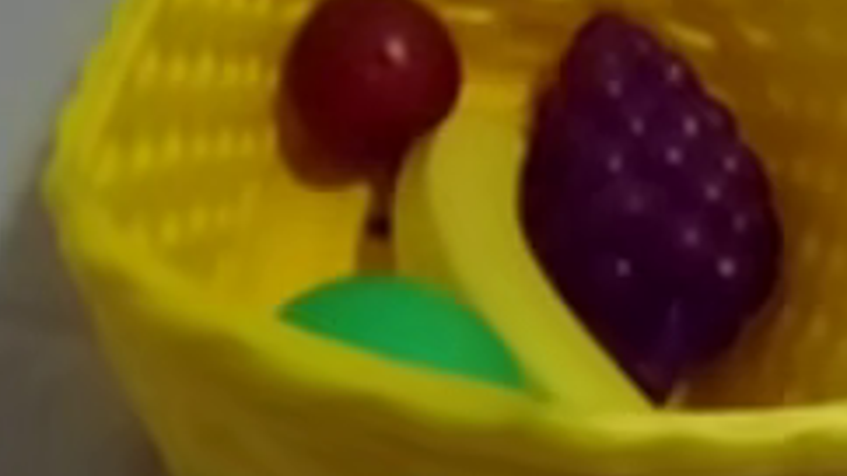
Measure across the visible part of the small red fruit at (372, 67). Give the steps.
Actual size ≈ 4.9 cm
Endpoints: (309, 131), (428, 12)
Apparent size = √((428 − 309)² + (131 − 12)²) = 168 px
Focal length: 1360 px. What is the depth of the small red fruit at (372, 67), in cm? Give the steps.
Distance = focal length × actual size / apparent size = 1360 × 4.9 / 168 = 39.7 cm
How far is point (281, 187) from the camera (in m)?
0.39
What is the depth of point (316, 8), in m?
0.39
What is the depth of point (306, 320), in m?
0.29
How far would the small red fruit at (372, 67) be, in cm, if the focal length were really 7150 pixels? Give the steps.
Distance = focal length × actual size / apparent size = 7150 × 4.9 / 168 = 208.5 cm
